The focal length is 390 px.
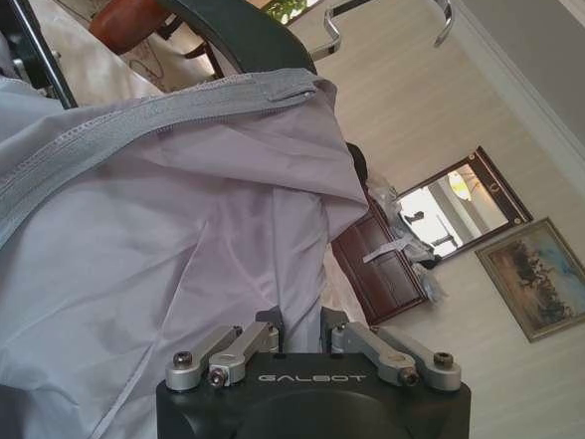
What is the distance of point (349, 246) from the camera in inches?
126.27

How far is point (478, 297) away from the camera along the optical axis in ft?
10.696

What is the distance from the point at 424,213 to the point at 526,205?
0.812 meters

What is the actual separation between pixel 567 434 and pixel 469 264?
1397 mm

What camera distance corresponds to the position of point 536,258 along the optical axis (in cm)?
316.7

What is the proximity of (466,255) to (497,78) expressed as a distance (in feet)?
5.394

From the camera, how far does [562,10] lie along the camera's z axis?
264.2cm

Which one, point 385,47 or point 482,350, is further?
point 385,47

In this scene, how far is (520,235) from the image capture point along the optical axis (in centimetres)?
324.1

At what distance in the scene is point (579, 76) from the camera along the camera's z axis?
9.252 feet

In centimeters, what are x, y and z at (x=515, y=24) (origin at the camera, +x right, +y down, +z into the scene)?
(178.1, -155.8, 317.7)

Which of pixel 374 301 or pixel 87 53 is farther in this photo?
pixel 374 301

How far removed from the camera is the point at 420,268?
307.6 centimetres

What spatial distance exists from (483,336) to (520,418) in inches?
25.21

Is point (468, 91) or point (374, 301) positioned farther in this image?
point (468, 91)

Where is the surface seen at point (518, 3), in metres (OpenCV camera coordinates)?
(1.710, -1.634, 3.016)

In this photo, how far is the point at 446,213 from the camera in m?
3.436
